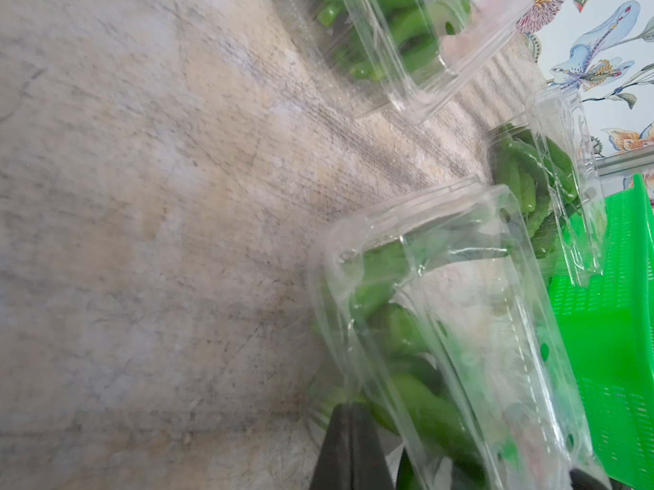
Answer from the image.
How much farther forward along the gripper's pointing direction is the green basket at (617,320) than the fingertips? 163 mm
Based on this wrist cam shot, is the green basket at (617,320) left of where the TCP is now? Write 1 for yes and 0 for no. 0
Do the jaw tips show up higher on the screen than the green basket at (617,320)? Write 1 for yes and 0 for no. 0
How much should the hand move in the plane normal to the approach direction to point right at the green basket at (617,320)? right: 238 mm, then down: 99 mm
